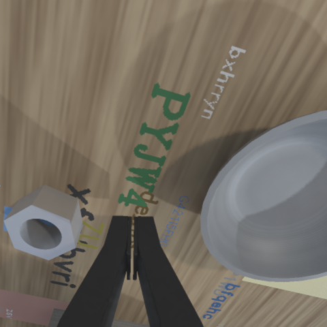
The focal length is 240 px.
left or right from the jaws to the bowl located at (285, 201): Right.
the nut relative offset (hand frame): Left 5.1cm / down 1.0cm / forward 0.8cm.
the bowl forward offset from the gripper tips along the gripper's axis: 0.7cm.
